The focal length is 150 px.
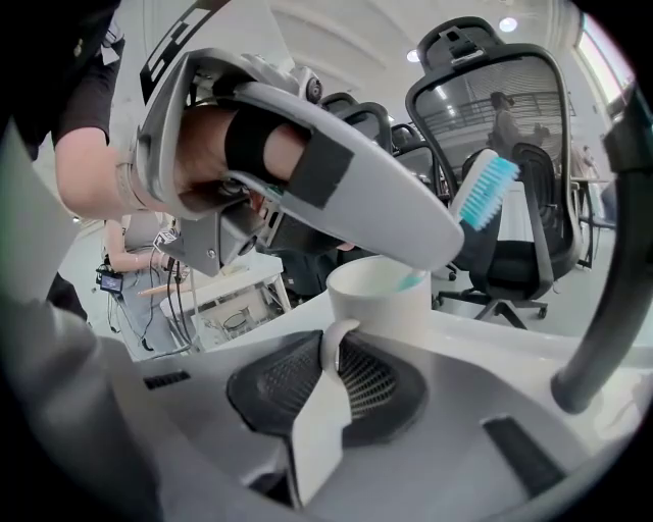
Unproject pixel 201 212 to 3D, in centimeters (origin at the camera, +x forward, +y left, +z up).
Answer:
(6.7, 7.0, 2.4)

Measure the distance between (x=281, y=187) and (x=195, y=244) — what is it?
8.2 cm

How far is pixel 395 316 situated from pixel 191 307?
615mm

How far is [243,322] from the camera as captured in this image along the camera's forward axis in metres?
1.179

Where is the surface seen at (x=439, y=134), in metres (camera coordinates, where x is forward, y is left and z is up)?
(0.357, -0.353, 0.399)

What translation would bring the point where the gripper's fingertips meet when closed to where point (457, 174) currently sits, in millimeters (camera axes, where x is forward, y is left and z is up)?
(286, -433, 328)

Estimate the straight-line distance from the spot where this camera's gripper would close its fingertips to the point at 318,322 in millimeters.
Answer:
115

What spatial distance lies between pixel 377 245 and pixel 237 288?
58.1 centimetres

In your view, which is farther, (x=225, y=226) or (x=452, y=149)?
(x=452, y=149)

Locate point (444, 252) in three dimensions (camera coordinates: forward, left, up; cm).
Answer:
(6.8, -5.8, 0.2)

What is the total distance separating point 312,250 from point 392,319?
0.285 ft

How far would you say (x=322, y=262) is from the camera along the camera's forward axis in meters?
0.991

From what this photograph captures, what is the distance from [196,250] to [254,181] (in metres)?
0.076

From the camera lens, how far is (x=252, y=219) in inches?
4.16

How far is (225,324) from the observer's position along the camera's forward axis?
1139 millimetres

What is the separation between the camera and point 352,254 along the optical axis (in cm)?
71.7

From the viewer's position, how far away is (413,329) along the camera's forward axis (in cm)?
7.4

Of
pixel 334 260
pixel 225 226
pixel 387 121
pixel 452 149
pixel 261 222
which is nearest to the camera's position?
pixel 225 226

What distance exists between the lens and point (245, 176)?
0.212ft

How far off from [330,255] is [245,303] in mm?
480

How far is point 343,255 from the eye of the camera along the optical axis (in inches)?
29.64

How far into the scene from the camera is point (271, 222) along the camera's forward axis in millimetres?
126

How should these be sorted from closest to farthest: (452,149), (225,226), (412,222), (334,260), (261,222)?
(412,222), (225,226), (261,222), (452,149), (334,260)

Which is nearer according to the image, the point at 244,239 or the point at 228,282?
the point at 244,239

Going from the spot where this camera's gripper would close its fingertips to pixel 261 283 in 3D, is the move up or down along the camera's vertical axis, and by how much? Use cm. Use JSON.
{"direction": "down", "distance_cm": 5.7}

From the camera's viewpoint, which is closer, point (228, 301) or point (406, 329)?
point (406, 329)

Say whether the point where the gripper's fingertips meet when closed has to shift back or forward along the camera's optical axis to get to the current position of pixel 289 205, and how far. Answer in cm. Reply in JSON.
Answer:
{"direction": "back", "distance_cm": 4.5}
